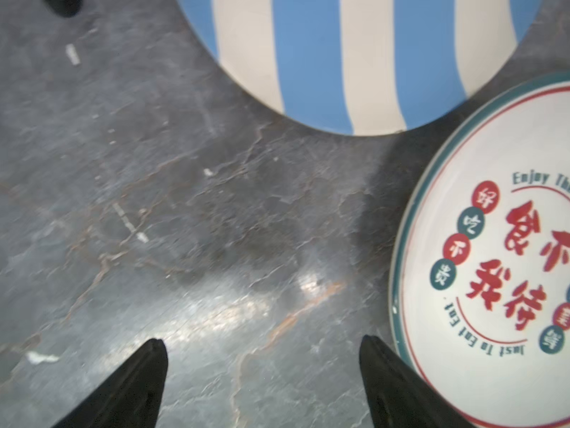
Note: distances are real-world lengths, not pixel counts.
d(point (154, 284), point (338, 305)):
10.8 cm
distance from camera to point (140, 403):
7.2 cm
point (140, 403) → point (19, 106) length:
13.8 cm
point (21, 44) observed depth:
10.1 cm
point (523, 79) distance from viewpoint:
15.6 cm
point (154, 284) depth:
12.6 cm
